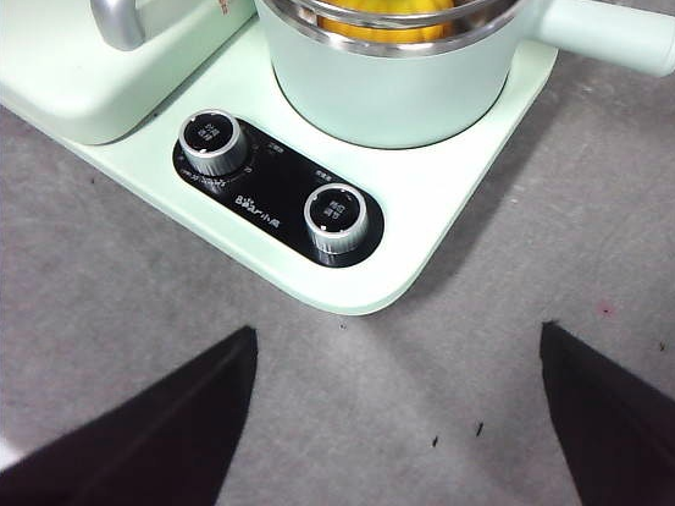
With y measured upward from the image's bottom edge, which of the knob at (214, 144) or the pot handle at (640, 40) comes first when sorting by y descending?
the pot handle
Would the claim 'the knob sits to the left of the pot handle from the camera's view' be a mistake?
no
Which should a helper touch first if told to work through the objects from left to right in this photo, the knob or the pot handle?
the knob
